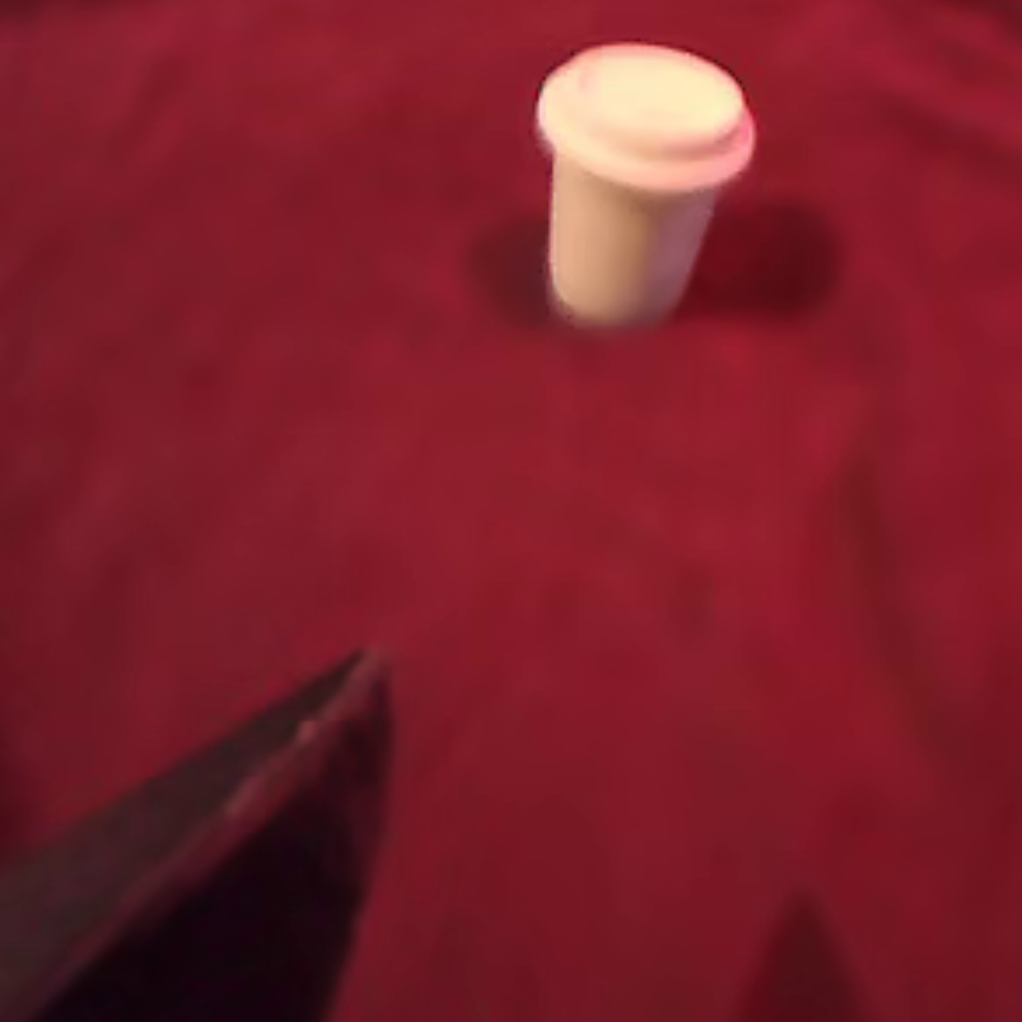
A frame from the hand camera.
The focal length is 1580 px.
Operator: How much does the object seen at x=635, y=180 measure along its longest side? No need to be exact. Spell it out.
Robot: two inches
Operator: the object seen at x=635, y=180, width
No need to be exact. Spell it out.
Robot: one inch
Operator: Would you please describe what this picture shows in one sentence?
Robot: A pale, lidded cup stands on a red cloth-like surface, with a dark, pointed gripper finger reaching in from the lower left.
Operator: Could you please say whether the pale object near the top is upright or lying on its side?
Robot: It is upright.
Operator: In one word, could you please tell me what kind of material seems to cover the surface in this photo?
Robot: Fabric
